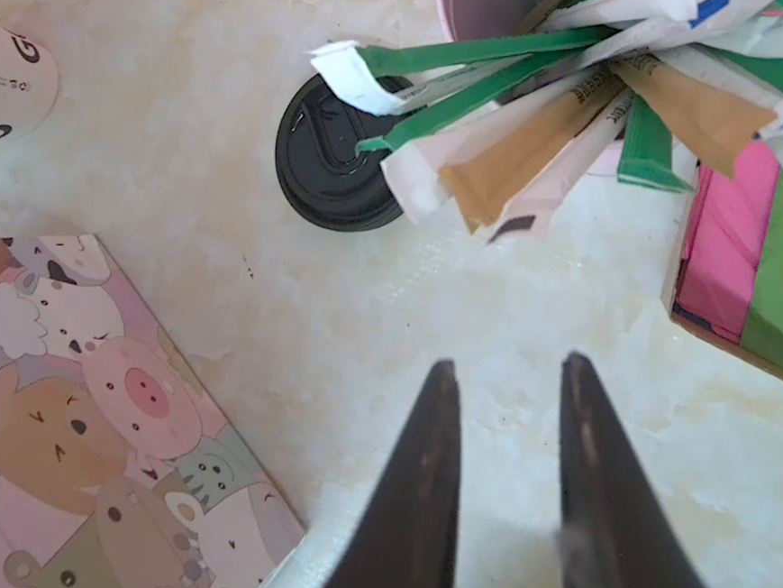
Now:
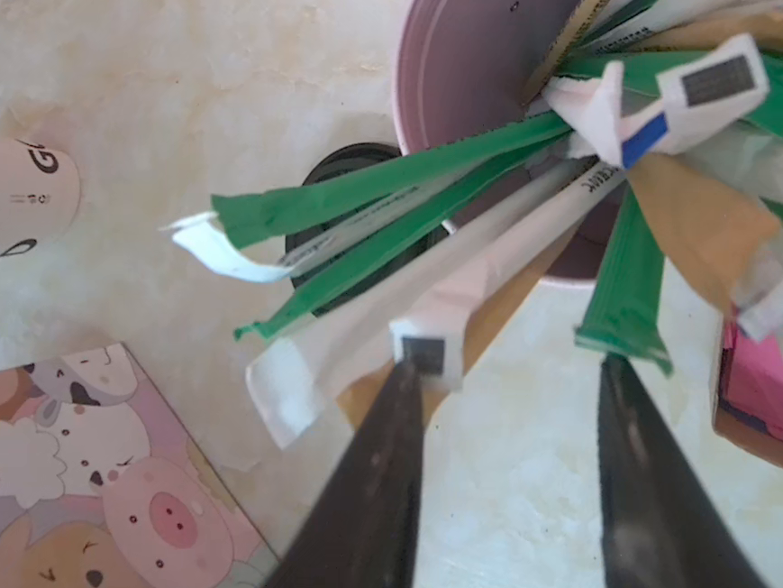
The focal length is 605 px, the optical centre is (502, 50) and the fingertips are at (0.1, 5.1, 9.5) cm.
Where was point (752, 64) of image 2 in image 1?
out of view
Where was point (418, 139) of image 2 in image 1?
[455, 32]
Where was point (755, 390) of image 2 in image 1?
[705, 294]
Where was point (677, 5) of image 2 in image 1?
out of view
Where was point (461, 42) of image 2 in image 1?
out of view
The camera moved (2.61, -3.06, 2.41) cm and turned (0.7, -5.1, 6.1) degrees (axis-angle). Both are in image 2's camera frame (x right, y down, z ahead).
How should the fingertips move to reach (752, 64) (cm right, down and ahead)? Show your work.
Same point in image 1: out of view, so can't triangulate
Depth ~ 9.6 cm
Right of the camera = (x - centre x) * depth / focal length = (752 - 502) * 9.6 / 605 = 4.0 cm
Down from the camera = (y - centre y) * depth / focal length = (64 - 50) * 9.6 / 605 = 0.2 cm
From the fingertips = (right, down, depth) - fingertips = (4.0, 0.2, 9.6) - (0.1, 5.1, 9.5) = (3.9, -4.9, 0.1) cm
Between the fingers? no
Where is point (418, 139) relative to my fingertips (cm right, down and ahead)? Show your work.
Same point in image 1: (455, 32)
Lens distortion: small
With the camera's turn undone = (455, 32) rotated by (-0.7, 5.1, -6.1) degrees = (508, 42)
Shift in y = 42 - 139 = -97 px
Pixels from centre = 42 - 50 = -8 px
Depth = (focal length * move down - pixels from centre * move ahead) / shift = (605 * (-3.06) - (-8) * 2.41) / (-97) = (-1851.3 - (-19.28)) / (-97) = -1832.02 / (-97) = 18.9 cm
Right of the camera ~ -2.6 cm
Down from the camera ~ 2.6 cm
From the fingertips = (right, down, depth) - fingertips = (-2.6, 2.6, 18.9) - (0.1, 5.1, 9.5) = (-2.7, -2.5, 9.4) cm
Between the fingers? no
